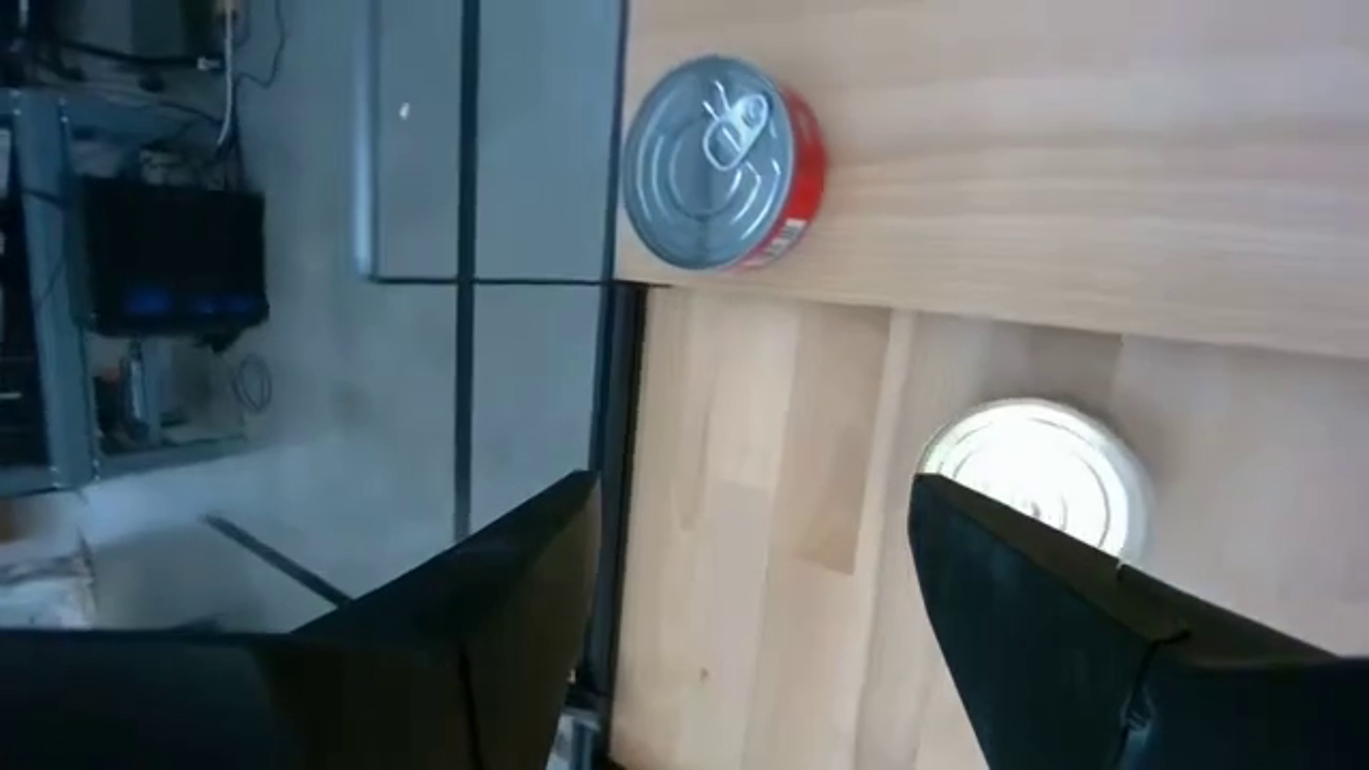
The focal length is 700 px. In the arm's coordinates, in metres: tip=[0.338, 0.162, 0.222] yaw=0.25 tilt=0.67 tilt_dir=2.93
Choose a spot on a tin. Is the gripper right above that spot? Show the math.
Tin: at (1034, 471)
Going straight down, the gripper lands at: (1009, 412)
Gap right in the image ≈ 0.009 m
Gap up in the image ≈ -0.022 m
Image right, in the arm's axes = (cos(yaw), sin(yaw)) = (cos(0.25), sin(0.25)) = (0.969, 0.247)
Image up, in the arm's axes = (-sin(yaw), cos(yaw)) = (-0.247, 0.969)
Move = gap right * image right + gap up * image up = 0.009 * (0.969, 0.247) + (-0.022) * (-0.247, 0.969) = (0.014, -0.019) m
New position = tip + move = (0.338, 0.162) + (0.014, -0.019) = (0.352, 0.143) m
Distance to move = sqrt(0.014^2 + (-0.019)^2) = 0.024 m
Lined up (within 0.02 m)? 0.024 >= 0.02, so no
